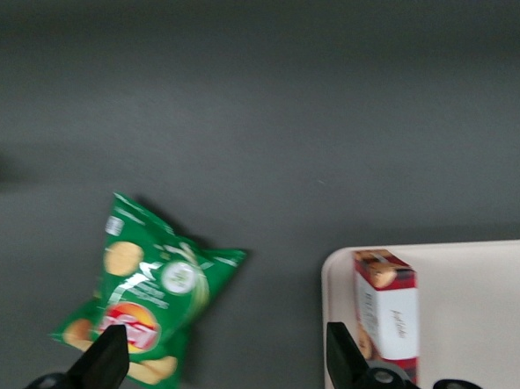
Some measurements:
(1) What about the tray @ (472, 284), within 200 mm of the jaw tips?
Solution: No
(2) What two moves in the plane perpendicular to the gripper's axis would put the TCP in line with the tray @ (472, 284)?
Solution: 262 mm to the right, then 60 mm down
